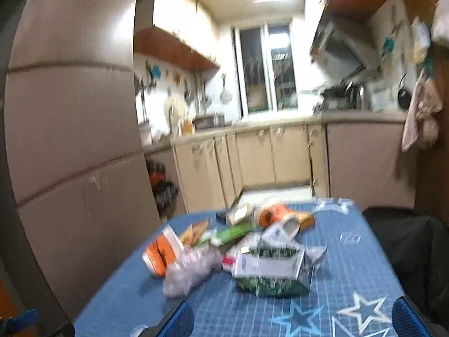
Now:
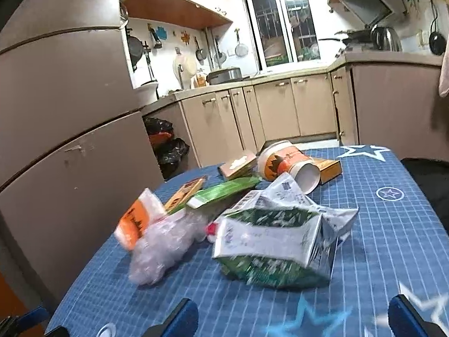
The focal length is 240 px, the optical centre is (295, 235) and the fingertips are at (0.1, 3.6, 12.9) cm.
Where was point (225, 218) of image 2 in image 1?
[240, 253]
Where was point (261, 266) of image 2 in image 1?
[265, 283]
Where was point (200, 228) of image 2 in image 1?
[217, 259]
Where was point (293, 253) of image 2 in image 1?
[286, 274]
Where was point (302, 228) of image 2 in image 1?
[292, 259]
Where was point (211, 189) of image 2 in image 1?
[222, 232]
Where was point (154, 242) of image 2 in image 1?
[186, 267]
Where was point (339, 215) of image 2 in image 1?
[314, 252]
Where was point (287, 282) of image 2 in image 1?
[283, 292]
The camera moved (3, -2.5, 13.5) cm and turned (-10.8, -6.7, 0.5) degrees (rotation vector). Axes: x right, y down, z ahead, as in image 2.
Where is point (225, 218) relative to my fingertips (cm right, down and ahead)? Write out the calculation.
Same point in image 1: (240, 253)
Lens distortion: small
With the camera's turn undone = (240, 253) rotated by (10.8, 6.7, -0.5) degrees = (269, 208)
Shift in x = 269 - 225 = 44 px
Pixels from centre = 269 - 295 = -26 px
Depth = (focal length · move right - pixels from centre · move ahead) / shift = (240 · 3 - (-26) · 13.5) / 44 = (720 - (-351)) / 44 = 1071 / 44 = 24.3 cm
Right of the camera ≈ -7.3 cm
Down from the camera ≈ -1.8 cm
Offset = (right, down, depth) - fingertips = (-7.3, -1.8, 24.3) - (0.1, 3.6, 12.9) = (-7.4, -5.4, 11.4) cm
Would closing now pinch that exact spot? no
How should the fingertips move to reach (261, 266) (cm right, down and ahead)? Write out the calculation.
Same point in image 1: (265, 283)
Lens distortion: small
With the camera's turn undone = (265, 283) rotated by (10.8, 6.7, -0.5) degrees = (294, 237)
Shift in x = 294 - 261 = 33 px
Pixels from centre = 294 - 295 = -1 px
Depth = (focal length · move right - pixels from centre · move ahead) / shift = (240 · 3 - (-1) · 13.5) / 33 = (720 - (-13.5)) / 33 = 733.5 / 33 = 22.2 cm
Right of the camera = (x - centre x) · depth / focal length = (261 - 295) · 22.2 / 240 = -3.1 cm
Down from the camera = (y - centre y) · depth / focal length = (266 - 235) · 22.2 / 240 = 2.9 cm
Offset = (right, down, depth) - fingertips = (-3.1, 2.9, 22.2) - (0.1, 3.6, 12.9) = (-3.2, -0.7, 9.3) cm
Would closing now pinch that exact spot? no
